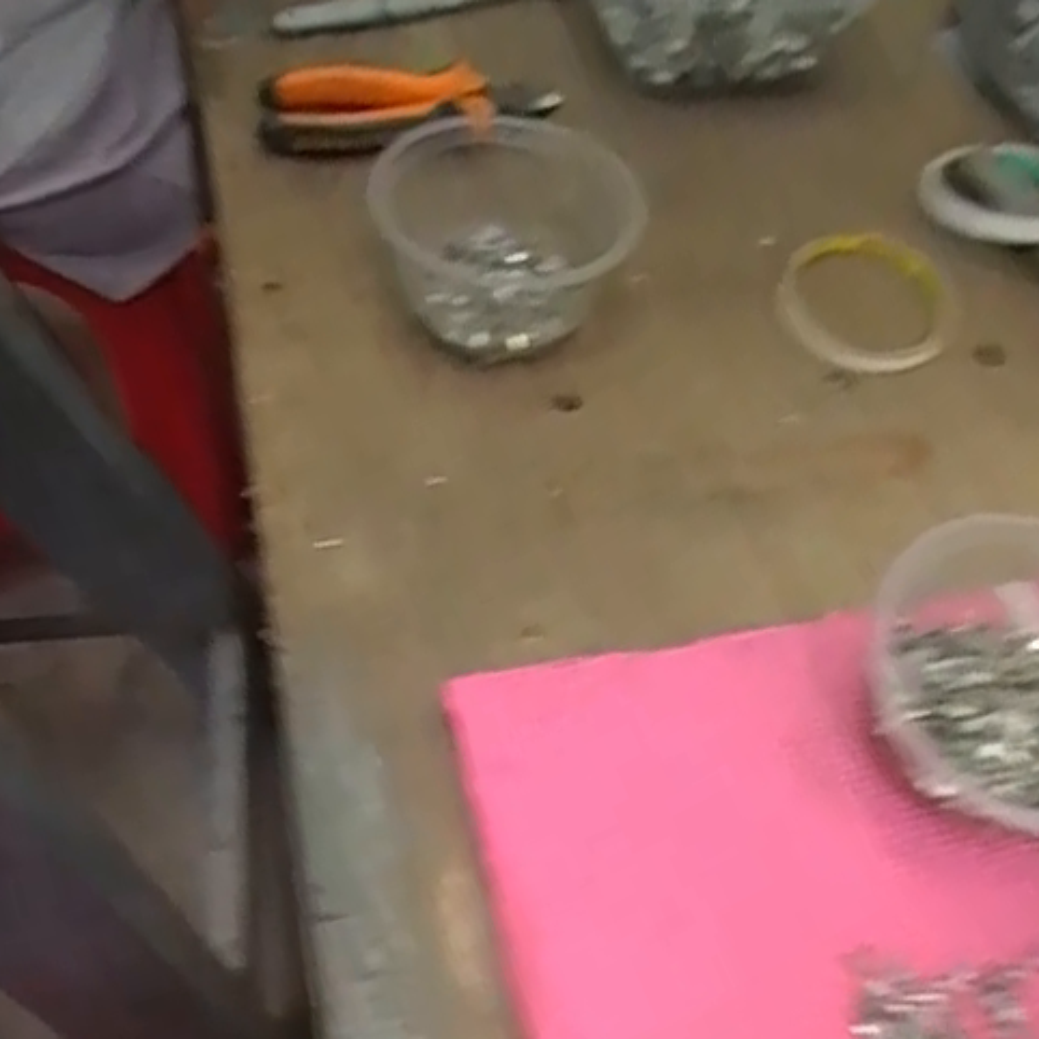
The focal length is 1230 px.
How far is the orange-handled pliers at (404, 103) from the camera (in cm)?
63.6
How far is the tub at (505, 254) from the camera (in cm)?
55.8
